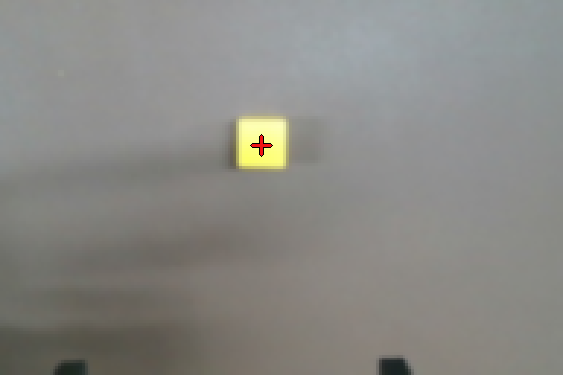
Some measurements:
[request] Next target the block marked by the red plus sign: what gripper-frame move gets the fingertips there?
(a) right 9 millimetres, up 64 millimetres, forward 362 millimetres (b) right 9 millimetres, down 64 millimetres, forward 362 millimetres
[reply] (a) right 9 millimetres, up 64 millimetres, forward 362 millimetres
